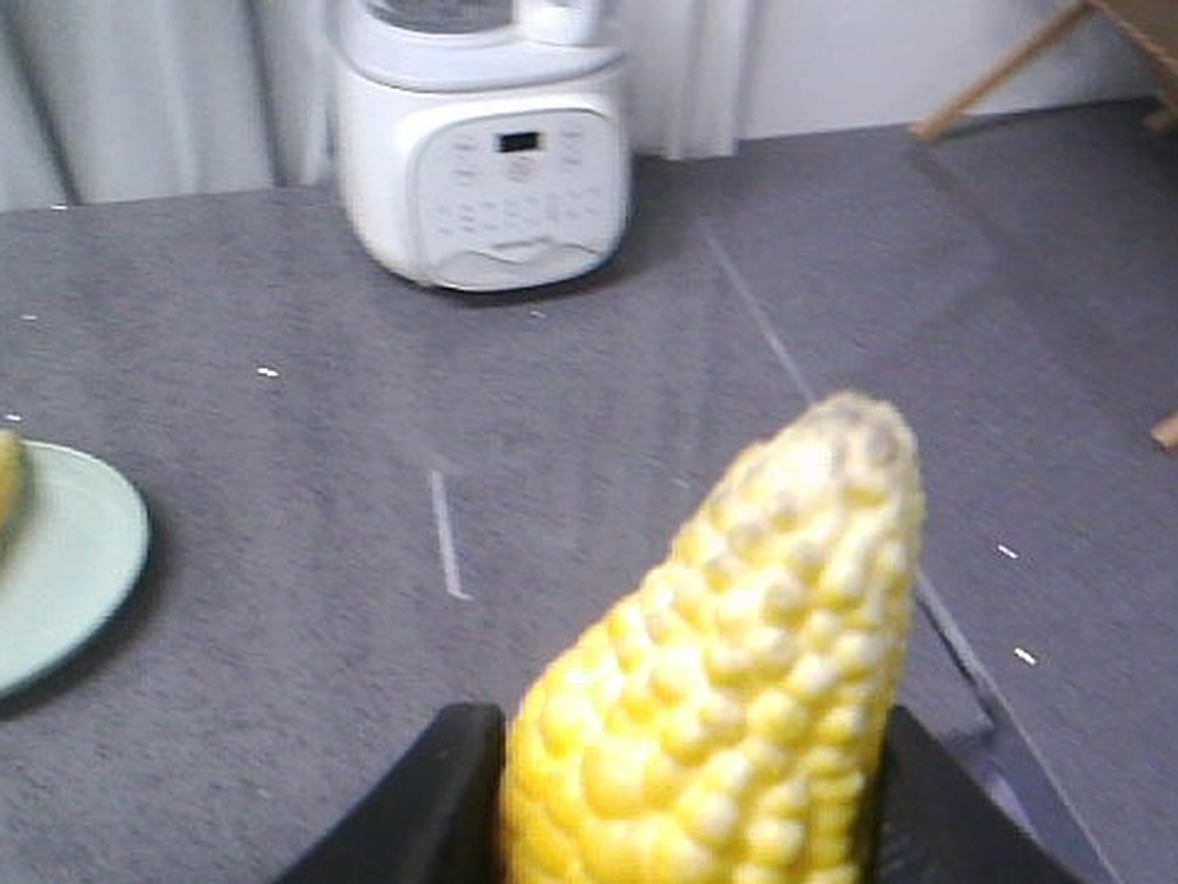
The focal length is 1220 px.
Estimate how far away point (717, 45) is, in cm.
101.9
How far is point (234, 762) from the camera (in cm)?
59.6
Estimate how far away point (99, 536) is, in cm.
68.0
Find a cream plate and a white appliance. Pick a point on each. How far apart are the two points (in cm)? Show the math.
Cream plate: at (67, 566), depth ≈ 66.6 cm
White appliance: at (479, 62), depth ≈ 79.0 cm
Offset across the image ≈ 37.6 cm
Depth offset = 79.0 − 66.6 = 12.4 cm
Total distance = √(offset across the image² + depth offset²) = √(37.6² + 12.4²) = 39.6 cm
